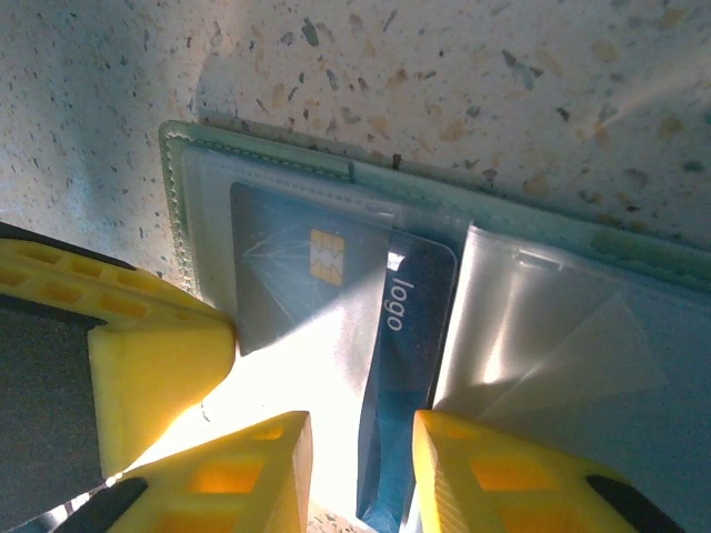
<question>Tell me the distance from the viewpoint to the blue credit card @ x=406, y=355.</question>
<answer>~8.7 centimetres</answer>
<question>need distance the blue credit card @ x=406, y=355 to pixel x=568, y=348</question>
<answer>~3.0 centimetres</answer>
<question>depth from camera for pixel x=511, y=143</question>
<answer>~6.8 centimetres</answer>
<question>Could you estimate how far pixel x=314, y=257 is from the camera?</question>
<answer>~9.2 centimetres</answer>
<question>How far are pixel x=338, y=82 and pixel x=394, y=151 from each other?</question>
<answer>~1.7 centimetres</answer>
